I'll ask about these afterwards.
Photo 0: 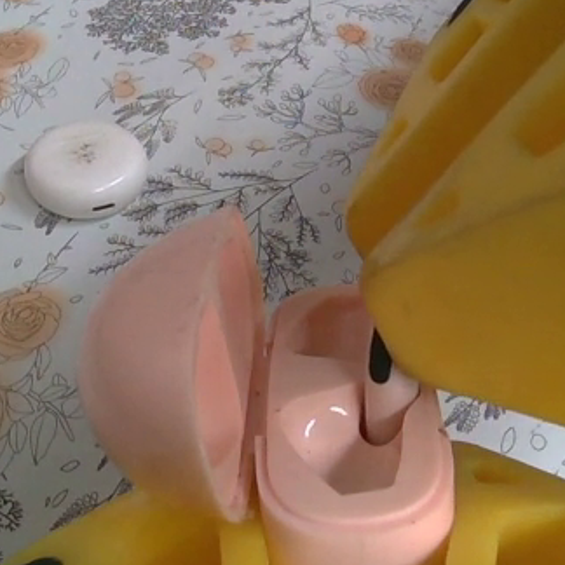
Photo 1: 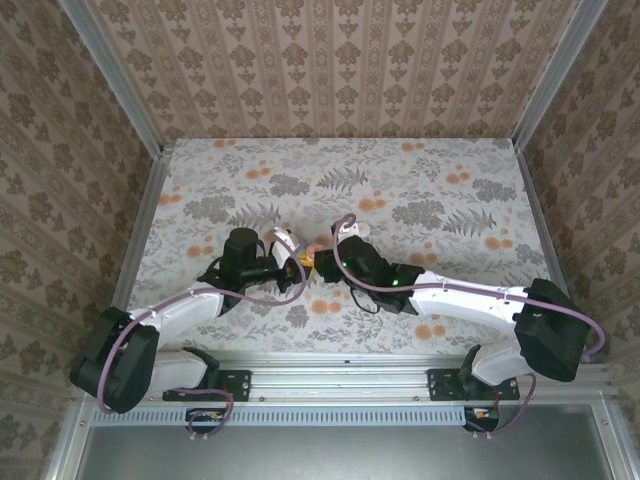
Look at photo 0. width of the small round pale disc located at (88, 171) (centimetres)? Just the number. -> 5.0
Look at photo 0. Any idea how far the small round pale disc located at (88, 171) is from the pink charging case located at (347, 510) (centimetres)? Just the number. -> 24.1
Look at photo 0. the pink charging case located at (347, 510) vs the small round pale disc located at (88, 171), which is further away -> small round pale disc
